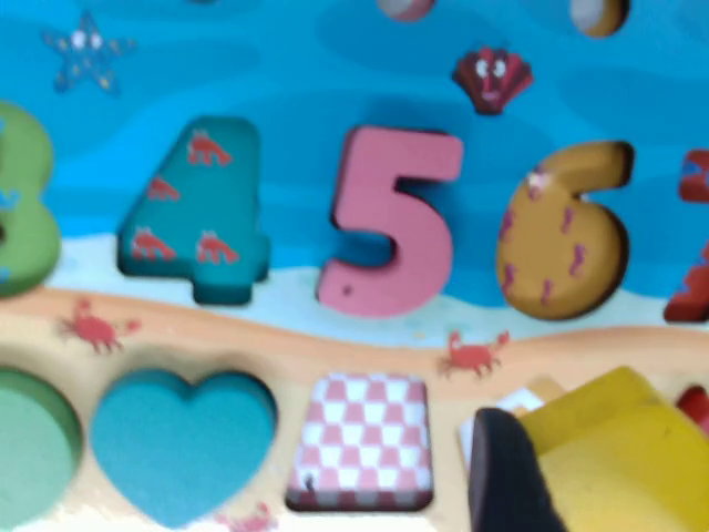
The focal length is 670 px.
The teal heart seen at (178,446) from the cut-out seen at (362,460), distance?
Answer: About 4.3 centimeters.
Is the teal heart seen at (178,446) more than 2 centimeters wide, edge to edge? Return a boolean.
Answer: True
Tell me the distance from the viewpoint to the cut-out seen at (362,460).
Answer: About 15.8 centimeters.
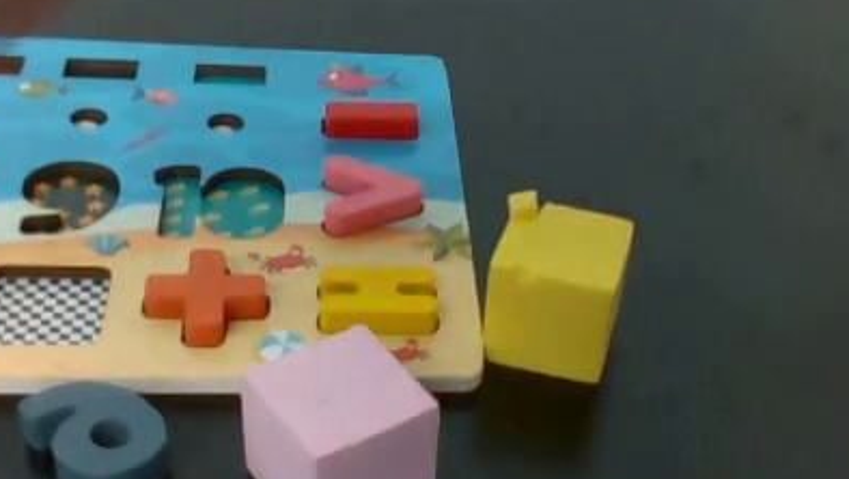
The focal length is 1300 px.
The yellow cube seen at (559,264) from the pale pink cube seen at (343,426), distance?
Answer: About 7.9 centimeters.
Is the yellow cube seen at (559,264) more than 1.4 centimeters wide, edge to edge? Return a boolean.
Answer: True
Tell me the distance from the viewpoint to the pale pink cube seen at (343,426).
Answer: About 26.8 centimeters.
